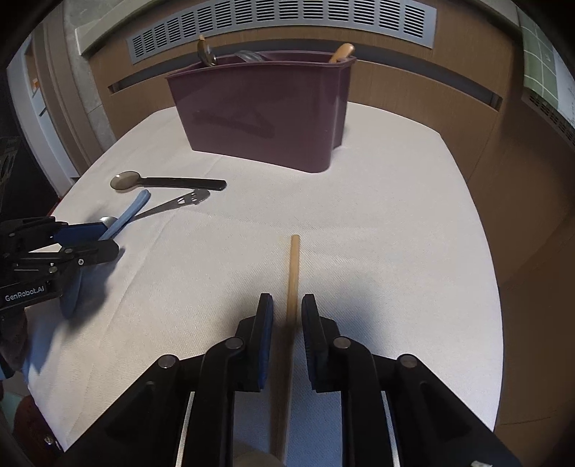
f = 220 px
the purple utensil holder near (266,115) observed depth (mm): 167
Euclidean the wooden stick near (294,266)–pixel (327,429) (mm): 104
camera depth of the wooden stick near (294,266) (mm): 144
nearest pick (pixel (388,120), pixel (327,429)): pixel (327,429)
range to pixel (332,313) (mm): 125
